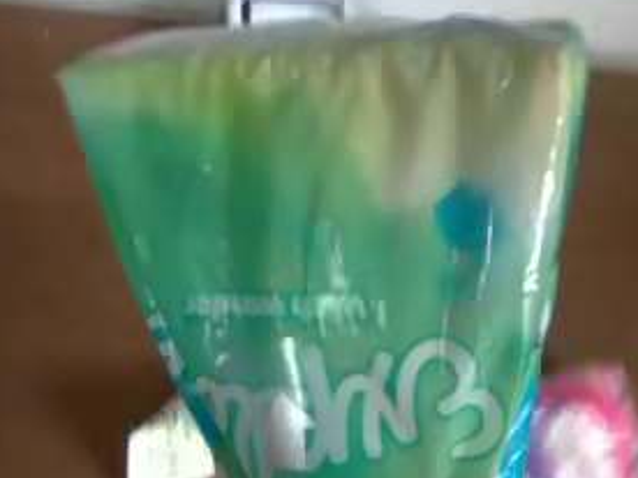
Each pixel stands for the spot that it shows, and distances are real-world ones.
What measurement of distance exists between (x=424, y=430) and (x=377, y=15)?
59.2 centimetres

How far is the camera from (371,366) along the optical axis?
2.84 inches

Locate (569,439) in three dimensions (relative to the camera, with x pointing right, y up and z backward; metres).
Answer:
(0.173, -0.139, -0.499)

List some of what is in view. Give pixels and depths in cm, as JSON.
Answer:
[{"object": "green packet", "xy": [334, 296], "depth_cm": 7.3}]

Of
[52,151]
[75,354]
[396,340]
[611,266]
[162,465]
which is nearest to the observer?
[396,340]

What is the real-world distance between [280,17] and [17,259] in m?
0.23

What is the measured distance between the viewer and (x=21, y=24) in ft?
1.81

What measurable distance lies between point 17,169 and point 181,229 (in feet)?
1.54

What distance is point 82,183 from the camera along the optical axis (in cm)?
52.2

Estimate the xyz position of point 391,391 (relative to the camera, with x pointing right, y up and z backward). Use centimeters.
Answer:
(0.7, -1.5, -7.2)

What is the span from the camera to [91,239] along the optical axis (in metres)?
0.51

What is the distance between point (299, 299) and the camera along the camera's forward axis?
0.07 meters

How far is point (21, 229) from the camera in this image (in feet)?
1.63

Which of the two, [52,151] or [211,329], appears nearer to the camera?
[211,329]

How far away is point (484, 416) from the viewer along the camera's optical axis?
0.07 metres

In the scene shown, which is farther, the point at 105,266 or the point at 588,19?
the point at 588,19

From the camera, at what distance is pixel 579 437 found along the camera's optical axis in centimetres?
50.3

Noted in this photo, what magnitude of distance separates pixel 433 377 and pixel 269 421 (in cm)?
1.7
